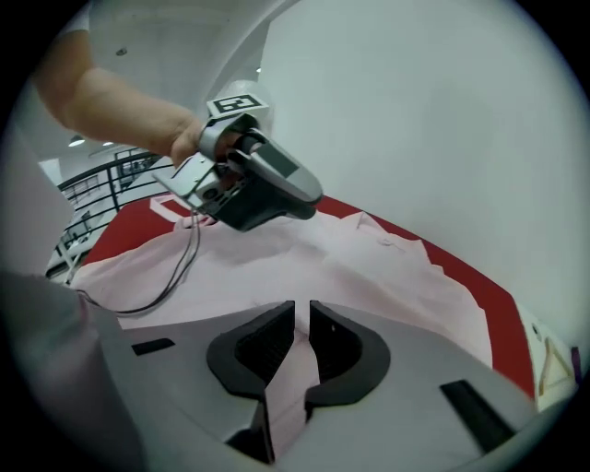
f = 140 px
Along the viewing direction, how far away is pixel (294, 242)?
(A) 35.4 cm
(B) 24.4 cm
(B) 24.4 cm
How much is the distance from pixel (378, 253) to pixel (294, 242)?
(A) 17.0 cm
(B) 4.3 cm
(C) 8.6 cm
(A) 17.0 cm
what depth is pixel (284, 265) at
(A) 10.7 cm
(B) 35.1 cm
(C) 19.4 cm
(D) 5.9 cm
(C) 19.4 cm
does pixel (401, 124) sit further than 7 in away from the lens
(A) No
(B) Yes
(B) Yes
